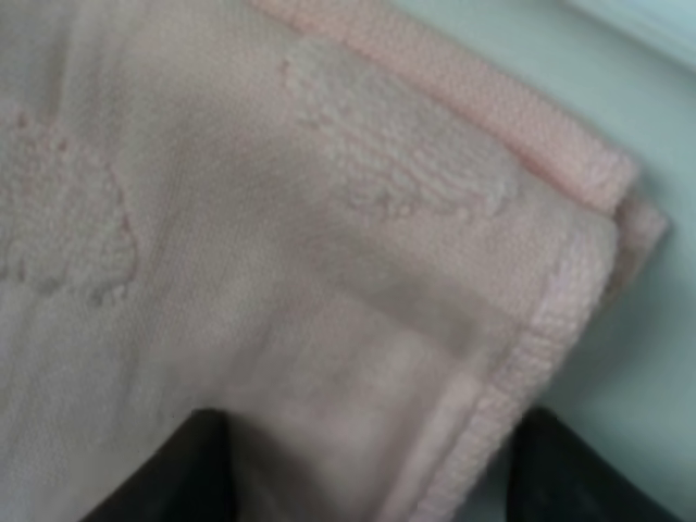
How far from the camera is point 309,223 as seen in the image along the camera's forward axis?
4.36 inches

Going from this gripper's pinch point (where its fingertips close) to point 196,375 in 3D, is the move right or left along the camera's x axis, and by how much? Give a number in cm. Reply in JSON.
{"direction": "left", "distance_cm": 3.2}

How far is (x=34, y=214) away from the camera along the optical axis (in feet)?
0.40

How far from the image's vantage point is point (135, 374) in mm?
125

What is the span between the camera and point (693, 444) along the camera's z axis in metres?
0.11

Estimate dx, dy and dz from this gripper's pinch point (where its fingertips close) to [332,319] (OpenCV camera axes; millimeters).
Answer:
(-7, -21, -4)

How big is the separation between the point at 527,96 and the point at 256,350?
0.06 m

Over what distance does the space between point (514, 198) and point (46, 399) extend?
96 millimetres

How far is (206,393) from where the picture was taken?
122 millimetres

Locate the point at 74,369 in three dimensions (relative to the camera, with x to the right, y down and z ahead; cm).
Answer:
(-5.2, 2.0, 12.7)

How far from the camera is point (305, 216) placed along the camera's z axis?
0.11 meters

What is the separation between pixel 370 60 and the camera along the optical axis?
0.11m

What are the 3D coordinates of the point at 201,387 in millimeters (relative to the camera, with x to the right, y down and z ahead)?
(-27, 23, 122)

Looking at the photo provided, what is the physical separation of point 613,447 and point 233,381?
6.7cm

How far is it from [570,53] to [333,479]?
0.266 ft

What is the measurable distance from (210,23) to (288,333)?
0.176 feet

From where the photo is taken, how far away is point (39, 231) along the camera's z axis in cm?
12.1

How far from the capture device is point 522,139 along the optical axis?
0.10 m

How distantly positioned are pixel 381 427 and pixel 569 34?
7.1cm

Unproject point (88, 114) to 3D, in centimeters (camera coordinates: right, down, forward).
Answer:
(-4.5, -2.6, 11.6)

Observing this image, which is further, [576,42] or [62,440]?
[62,440]

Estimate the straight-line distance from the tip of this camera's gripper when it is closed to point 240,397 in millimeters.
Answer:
25
